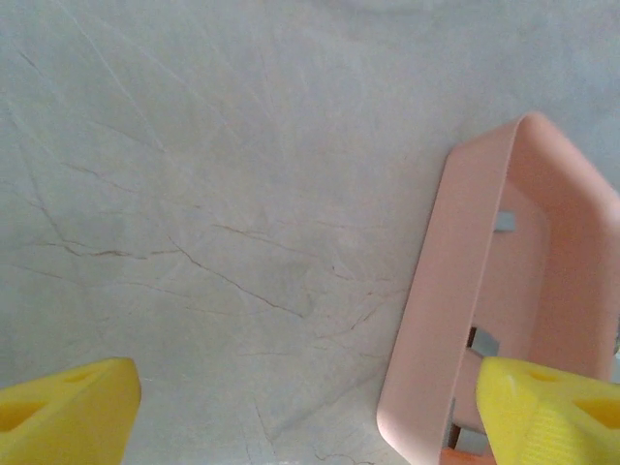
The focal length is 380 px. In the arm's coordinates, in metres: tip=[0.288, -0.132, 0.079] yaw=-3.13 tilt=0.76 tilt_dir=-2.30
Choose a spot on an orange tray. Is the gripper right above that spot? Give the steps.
Orange tray: pixel (537, 285)
Where the gripper would land: (218, 336)
Gap right in the image ≈ 0.220 m
Gap up in the image ≈ 0.012 m
Image right, in the arm's axes = (cos(yaw), sin(yaw)) = (cos(-3.13), sin(-3.13)) = (-1.000, -0.012)
Image up, in the arm's axes = (-sin(yaw), cos(yaw)) = (0.012, -1.000)
Move = gap right × image right + gap up × image up = 0.220 × (-1.000, -0.012) + 0.012 × (0.012, -1.000) = (-0.220, -0.015) m
Goal = tip + move = (0.288, -0.132) + (-0.220, -0.015) = (0.068, -0.147) m
Distance to move = √((-0.220)² + (-0.015)²) = 0.221 m
Lined up (within 0.02 m)? 0.221 ≥ 0.02, so no
